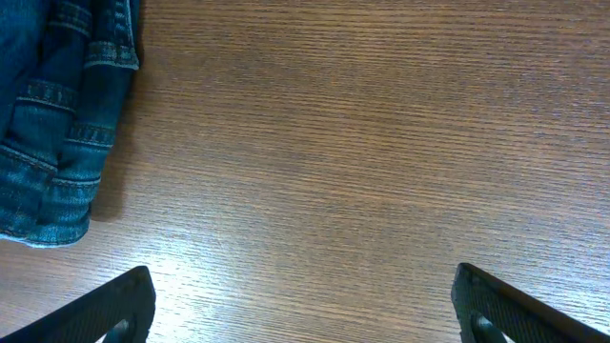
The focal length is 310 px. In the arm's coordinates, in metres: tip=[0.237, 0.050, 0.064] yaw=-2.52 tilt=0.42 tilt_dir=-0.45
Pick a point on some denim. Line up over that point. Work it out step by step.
Denim: pixel (69, 58)
Going straight down, the gripper lands at: (332, 222)
Offset right in the picture ≈ -0.136 m
Offset up in the picture ≈ 0.085 m
Picture right, in the arm's axes = (cos(yaw), sin(yaw)) = (cos(-2.52), sin(-2.52)) = (-0.813, -0.582)
Picture up, in the arm's axes = (-sin(yaw), cos(yaw)) = (0.582, -0.813)
Move = offset right · picture right + offset up · picture up = -0.136 · (-0.813, -0.582) + 0.085 · (0.582, -0.813) = (0.160, 0.010) m
Goal = tip + move = (0.237, 0.050) + (0.160, 0.010) = (0.397, 0.060) m
Length of the move = √(0.160² + 0.010²) = 0.160 m
Lined up before the move (within 0.02 m)? 0.160 ≥ 0.02, so no
